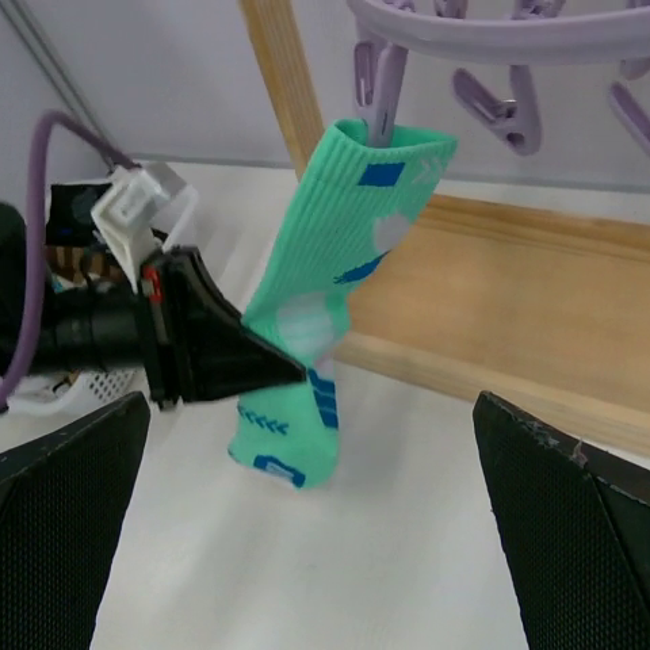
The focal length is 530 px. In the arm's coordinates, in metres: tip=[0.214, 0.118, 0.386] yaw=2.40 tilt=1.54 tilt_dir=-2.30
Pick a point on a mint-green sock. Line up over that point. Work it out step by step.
Mint-green sock: at (359, 197)
Where the gripper would land: (422, 623)
Gap right in the image ~ 0.012 m (measured in the arm's xy plane; from this camera angle, the point appears left of the landing spot)
Gap up in the image ~ 0.152 m
Image right, in the arm's axes = (cos(yaw), sin(yaw)) = (cos(2.40), sin(2.40)) = (-0.737, 0.675)
Image up, in the arm's axes = (-sin(yaw), cos(yaw)) = (-0.675, -0.737)
Move = gap right * image right + gap up * image up = 0.012 * (-0.737, 0.675) + 0.152 * (-0.675, -0.737) = (-0.111, -0.104) m
New position = tip + move = (0.214, 0.118) + (-0.111, -0.104) = (0.103, 0.014) m
Length of the move = sqrt((-0.111)**2 + (-0.104)**2) = 0.152 m
Lined up before moving (within 0.02 m)? 0.152 >= 0.02, so no
